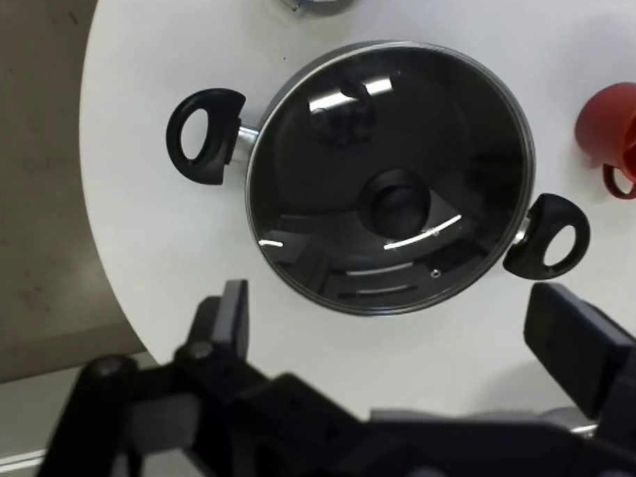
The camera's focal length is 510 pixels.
Less than 30 cm between the lens and the point at 385,195?

no

Locate the lid and estimate the distance from the camera (cm).

324,171, 51.2 cm

depth of the point at 450,35
(in cm) Reply in plain English.

The range from the camera to the point at 450,35 is 50.6 cm.

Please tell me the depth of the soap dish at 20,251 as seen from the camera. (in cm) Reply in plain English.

I don't see the soap dish anywhere in the frame.

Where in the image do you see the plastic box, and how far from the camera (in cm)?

I don't see any plastic box in this image.

